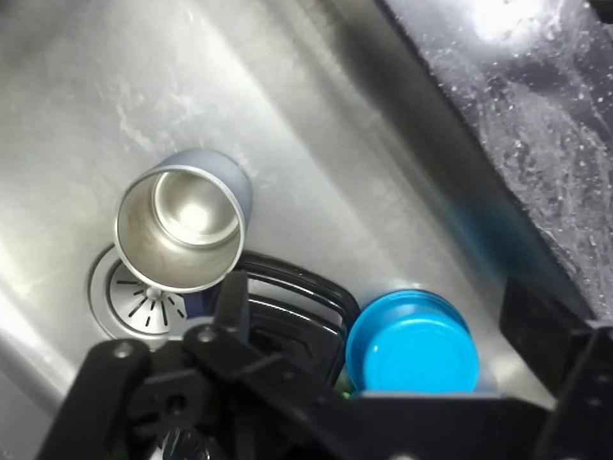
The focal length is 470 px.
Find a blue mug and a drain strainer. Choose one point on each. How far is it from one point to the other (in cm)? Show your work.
Blue mug: at (409, 350), depth ≈ 39.2 cm
Drain strainer: at (139, 311), depth ≈ 42.6 cm
Difference in the image plane ≈ 23.8 cm
Depth difference = 42.6 - 39.2 = 3.4 cm
Total distance = sqrt(difference in the image plane^2 + depth difference^2) = sqrt(23.8^2 + 3.4^2) = 24.0 cm
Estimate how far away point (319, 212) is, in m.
0.411
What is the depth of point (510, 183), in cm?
26.4
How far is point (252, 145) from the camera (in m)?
0.395
